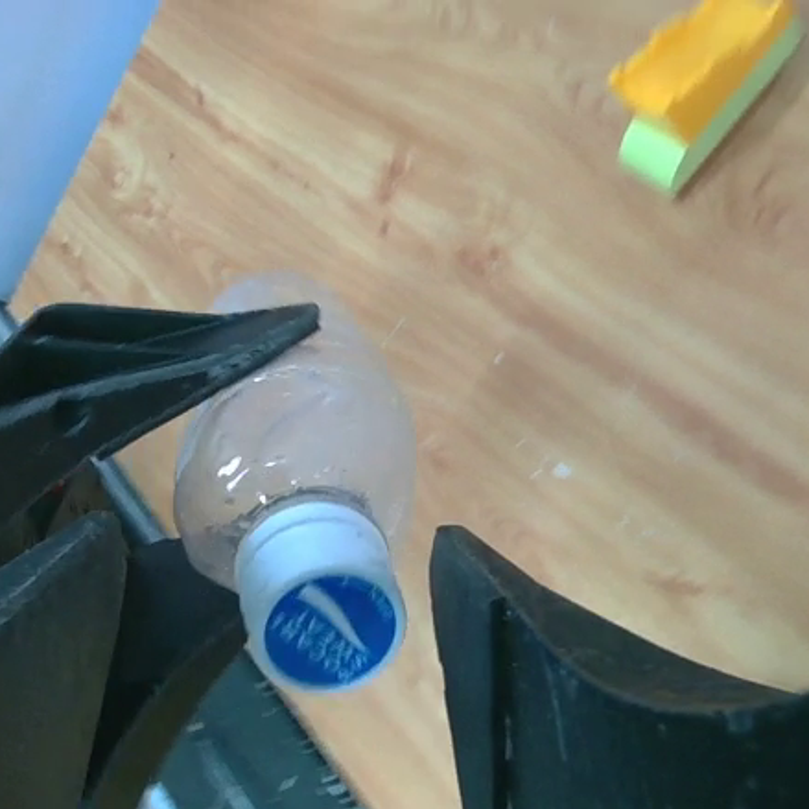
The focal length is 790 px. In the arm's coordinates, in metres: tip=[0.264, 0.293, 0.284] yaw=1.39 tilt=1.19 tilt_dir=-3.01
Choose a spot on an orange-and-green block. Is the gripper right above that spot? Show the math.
Orange-and-green block: pixel (695, 78)
Going straight down, the gripper lands at: (273, 533)
Error right in the picture ≈ 0.049 m
Error up in the picture ≈ 0.194 m
Picture right, in the arm's axes = (cos(yaw), sin(yaw)) = (cos(1.39), sin(1.39)) = (0.180, 0.984)
Picture up, in the arm's axes = (-sin(yaw), cos(yaw)) = (-0.984, 0.180)
Move = error right × picture right + error up × picture up = 0.049 × (0.180, 0.984) + 0.194 × (-0.984, 0.180) = (-0.182, 0.083) m
New position = tip + move = (0.264, 0.293) + (-0.182, 0.083) = (0.082, 0.376) m
Distance to move = √((-0.182)² + 0.083²) = 0.200 m
Lined up (within 0.02 m)? 0.200 ≥ 0.02, so no
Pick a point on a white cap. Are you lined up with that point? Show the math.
White cap: pixel (321, 599)
Going straight down, the gripper lands at: (273, 533)
Error right in the picture ≈ 0.012 m
Error up in the picture ≈ -0.013 m
Picture right, in the arm's axes = (cos(yaw), sin(yaw)) = (cos(1.39), sin(1.39)) = (0.180, 0.984)
Picture up, in the arm's axes = (-sin(yaw), cos(yaw)) = (-0.984, 0.180)
Move = error right × picture right + error up × picture up = 0.012 × (0.180, 0.984) + (-0.013) × (-0.984, 0.180) = (0.015, 0.009) m
New position = tip + move = (0.264, 0.293) + (0.015, 0.009) = (0.279, 0.302) m
Distance to move = √(0.015² + 0.009²) = 0.017 m
Lined up (within 0.02 m)? 0.017 < 0.02, so yes
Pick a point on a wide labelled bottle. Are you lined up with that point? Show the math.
Wide labelled bottle: pixel (299, 443)
Going straight down, the gripper lands at: (273, 533)
Error right in the picture ≈ -0.010 m (measured parallel to the ground, though from here the point appears right of the landing spot)
Error up in the picture ≈ 0.022 m
Picture right, in the arm's axes = (cos(yaw), sin(yaw)) = (cos(1.39), sin(1.39)) = (0.180, 0.984)
Picture up, in the arm's axes = (-sin(yaw), cos(yaw)) = (-0.984, 0.180)
Move = error right × picture right + error up × picture up = -0.010 × (0.180, 0.984) + 0.022 × (-0.984, 0.180) = (-0.023, -0.006) m
New position = tip + move = (0.264, 0.293) + (-0.023, -0.006) = (0.241, 0.287) m
Distance to move = √((-0.023)² + (-0.006)²) = 0.024 m
Lined up (within 0.02 m)? 0.024 ≥ 0.02, so no
